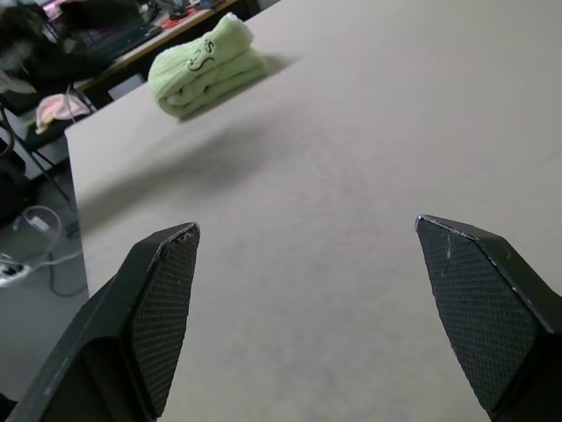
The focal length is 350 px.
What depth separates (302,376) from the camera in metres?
0.16

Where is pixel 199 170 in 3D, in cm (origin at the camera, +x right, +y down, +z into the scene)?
(-7.3, -3.8, 32.9)

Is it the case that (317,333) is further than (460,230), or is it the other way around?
(317,333)

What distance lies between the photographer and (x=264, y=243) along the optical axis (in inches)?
8.89

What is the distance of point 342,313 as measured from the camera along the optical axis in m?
0.17

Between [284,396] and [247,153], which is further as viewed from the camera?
[247,153]

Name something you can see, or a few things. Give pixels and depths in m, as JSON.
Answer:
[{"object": "towel", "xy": [209, 66], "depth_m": 0.431}]

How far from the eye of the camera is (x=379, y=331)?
158 mm

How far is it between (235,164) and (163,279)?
0.24 meters

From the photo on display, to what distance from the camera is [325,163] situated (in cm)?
26.5

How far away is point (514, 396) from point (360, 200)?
6.48 inches

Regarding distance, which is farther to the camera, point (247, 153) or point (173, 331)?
point (247, 153)

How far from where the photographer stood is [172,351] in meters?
0.08

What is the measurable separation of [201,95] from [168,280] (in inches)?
16.18

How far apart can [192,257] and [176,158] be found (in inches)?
11.41

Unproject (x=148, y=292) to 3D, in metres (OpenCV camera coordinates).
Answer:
(-0.024, 0.015, 0.065)

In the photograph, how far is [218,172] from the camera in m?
0.31

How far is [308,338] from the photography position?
0.17 m
